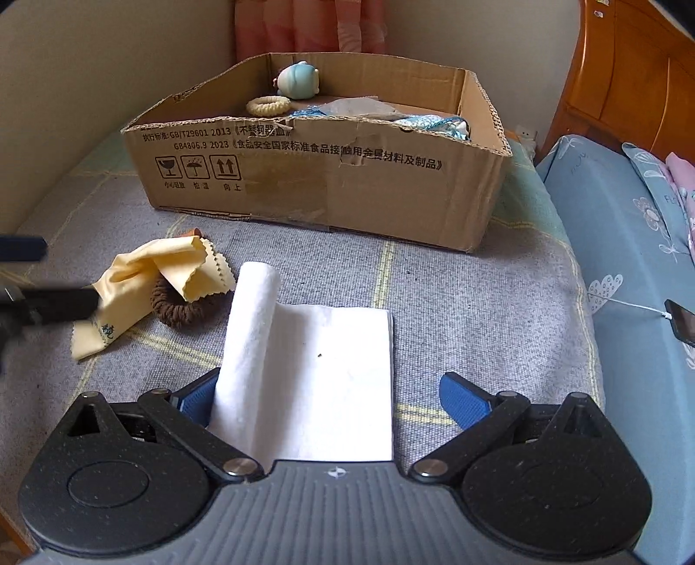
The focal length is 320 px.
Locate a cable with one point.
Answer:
(635,305)

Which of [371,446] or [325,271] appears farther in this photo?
[325,271]

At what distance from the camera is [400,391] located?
0.15m

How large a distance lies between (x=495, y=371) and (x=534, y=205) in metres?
0.18

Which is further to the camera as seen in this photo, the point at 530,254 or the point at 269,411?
the point at 530,254

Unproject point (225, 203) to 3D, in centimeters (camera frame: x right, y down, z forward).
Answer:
(-7.8, -6.7, 21.1)

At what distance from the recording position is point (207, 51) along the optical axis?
1.643 ft

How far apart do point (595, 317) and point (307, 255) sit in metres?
0.62

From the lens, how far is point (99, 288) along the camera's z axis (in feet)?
0.51

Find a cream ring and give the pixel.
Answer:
(267,105)

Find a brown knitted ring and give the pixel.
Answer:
(183, 311)

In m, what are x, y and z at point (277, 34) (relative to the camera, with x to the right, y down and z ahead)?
(-0.133, -0.589, 0.536)

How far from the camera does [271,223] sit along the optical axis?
21.8 cm

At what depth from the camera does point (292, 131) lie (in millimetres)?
156

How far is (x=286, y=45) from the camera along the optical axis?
0.56 m

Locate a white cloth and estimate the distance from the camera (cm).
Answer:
[313,374], 15.2 cm

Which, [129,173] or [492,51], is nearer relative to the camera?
[129,173]

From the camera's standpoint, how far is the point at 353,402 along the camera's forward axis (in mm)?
143

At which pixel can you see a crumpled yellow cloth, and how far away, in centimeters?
(143, 283), 16.5 centimeters

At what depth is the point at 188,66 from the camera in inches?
18.41

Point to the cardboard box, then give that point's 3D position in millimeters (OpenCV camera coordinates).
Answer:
(330, 187), at (-4, -64, 181)

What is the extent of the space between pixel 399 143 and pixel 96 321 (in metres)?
0.20

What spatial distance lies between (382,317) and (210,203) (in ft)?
0.48
